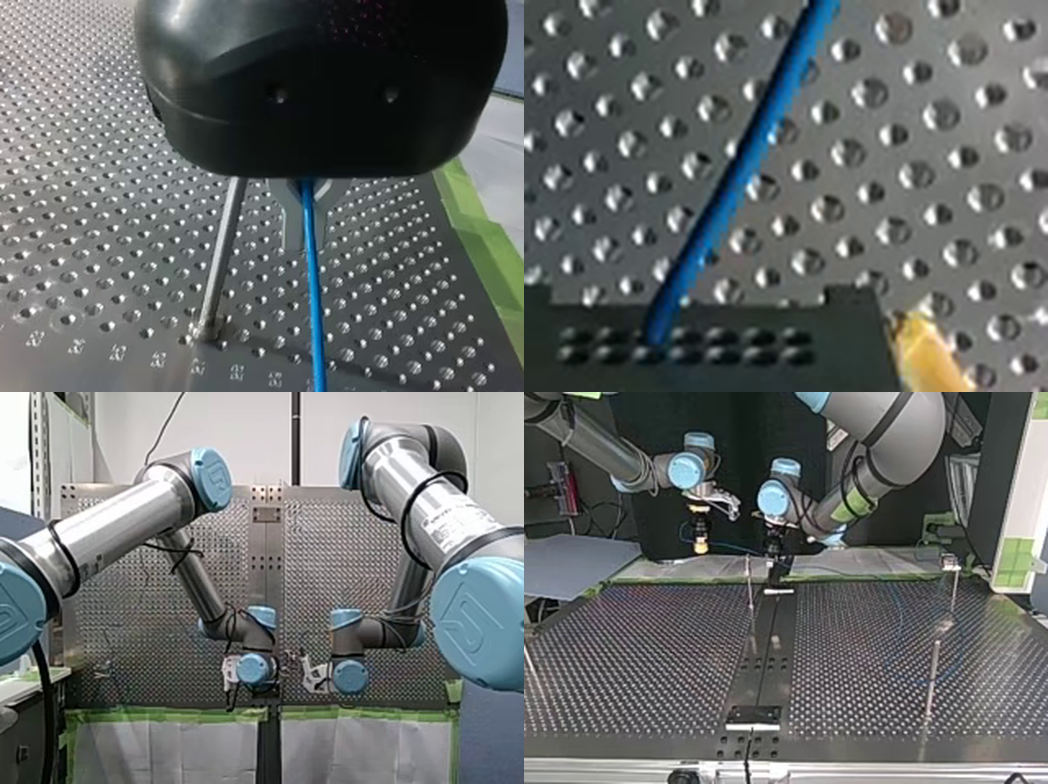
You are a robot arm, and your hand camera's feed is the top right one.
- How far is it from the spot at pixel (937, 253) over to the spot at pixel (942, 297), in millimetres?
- Roughly 18 mm in a straight line.
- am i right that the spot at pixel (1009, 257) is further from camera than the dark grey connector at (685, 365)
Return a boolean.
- true
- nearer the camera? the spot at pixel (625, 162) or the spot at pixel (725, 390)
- Should be the spot at pixel (725, 390).
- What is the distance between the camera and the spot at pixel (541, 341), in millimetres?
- The camera is 123 mm from the spot at pixel (541, 341).
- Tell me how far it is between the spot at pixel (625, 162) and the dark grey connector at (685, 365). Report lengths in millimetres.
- 242 mm or so.
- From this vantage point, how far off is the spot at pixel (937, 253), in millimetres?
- Approximately 356 mm.
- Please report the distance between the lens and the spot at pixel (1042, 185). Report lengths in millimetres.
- Somewhere near 341 mm.
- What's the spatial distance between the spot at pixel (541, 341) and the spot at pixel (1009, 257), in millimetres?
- approx 246 mm
